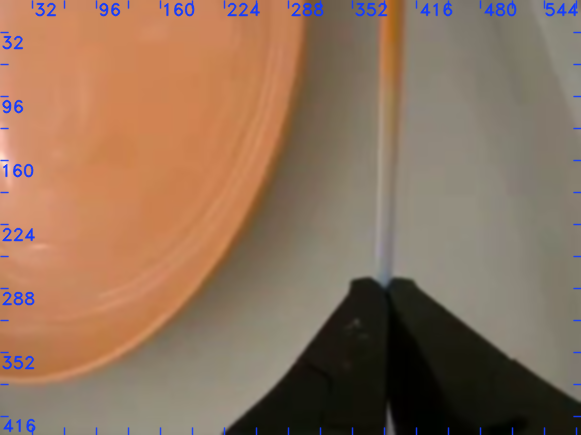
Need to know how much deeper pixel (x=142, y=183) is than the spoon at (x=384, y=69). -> It's 4.6 cm farther away.
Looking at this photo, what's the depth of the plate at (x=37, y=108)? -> It's roughly 26.1 cm from the lens.
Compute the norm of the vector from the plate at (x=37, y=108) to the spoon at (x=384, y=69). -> Straight line: 15.1 cm.
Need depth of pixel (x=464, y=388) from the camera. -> The depth is 6.7 cm.
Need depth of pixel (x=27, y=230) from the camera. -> 26.3 cm from the camera.
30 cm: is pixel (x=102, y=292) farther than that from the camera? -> no
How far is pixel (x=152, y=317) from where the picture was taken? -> About 20.5 cm from the camera.
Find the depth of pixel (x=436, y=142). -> Its depth is about 18.6 cm.
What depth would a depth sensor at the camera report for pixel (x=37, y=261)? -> 25.8 cm.
